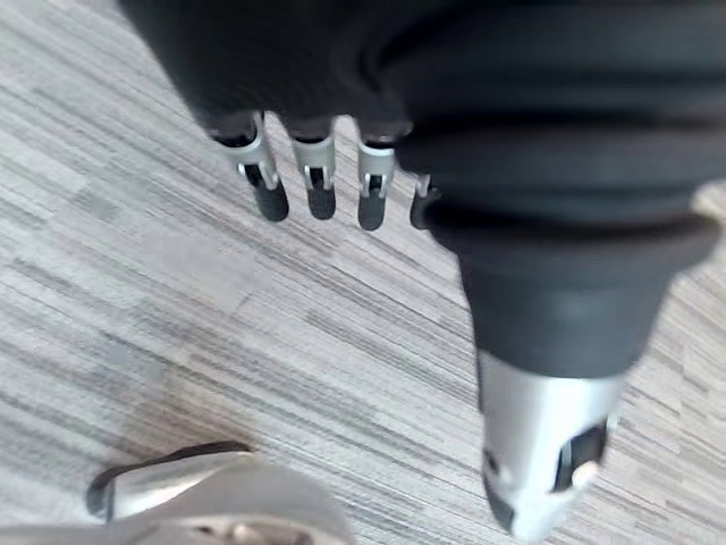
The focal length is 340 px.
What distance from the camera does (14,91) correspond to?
491 mm

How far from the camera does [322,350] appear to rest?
0.552 metres

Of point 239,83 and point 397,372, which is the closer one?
point 239,83

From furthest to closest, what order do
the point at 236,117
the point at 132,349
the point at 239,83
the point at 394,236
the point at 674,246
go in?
1. the point at 394,236
2. the point at 132,349
3. the point at 236,117
4. the point at 239,83
5. the point at 674,246

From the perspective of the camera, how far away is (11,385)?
1.401 ft

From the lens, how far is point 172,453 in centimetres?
45.5

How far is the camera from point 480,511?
1.932 ft

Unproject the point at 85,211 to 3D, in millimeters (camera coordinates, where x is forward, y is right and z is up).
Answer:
(487, -406, 101)

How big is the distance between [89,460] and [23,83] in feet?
1.791

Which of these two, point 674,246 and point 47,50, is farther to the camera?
point 47,50

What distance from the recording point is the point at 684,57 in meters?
0.043

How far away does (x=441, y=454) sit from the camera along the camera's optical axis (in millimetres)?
584

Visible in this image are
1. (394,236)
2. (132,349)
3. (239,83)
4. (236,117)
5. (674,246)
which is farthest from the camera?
(394,236)

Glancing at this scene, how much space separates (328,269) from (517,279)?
544 millimetres

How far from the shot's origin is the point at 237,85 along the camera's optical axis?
0.197 feet

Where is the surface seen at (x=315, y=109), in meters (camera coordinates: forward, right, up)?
(0.063, -0.010, 0.032)

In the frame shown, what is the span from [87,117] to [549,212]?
2.275ft

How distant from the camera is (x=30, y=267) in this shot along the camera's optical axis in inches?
17.92

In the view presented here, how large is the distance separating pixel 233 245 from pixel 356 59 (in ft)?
1.769

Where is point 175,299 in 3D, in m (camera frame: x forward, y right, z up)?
(0.497, -0.285, -0.023)

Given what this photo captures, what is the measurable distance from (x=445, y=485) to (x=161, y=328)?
50.8 centimetres

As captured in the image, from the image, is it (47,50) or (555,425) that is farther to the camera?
(47,50)

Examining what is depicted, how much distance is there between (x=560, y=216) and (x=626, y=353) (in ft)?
0.074
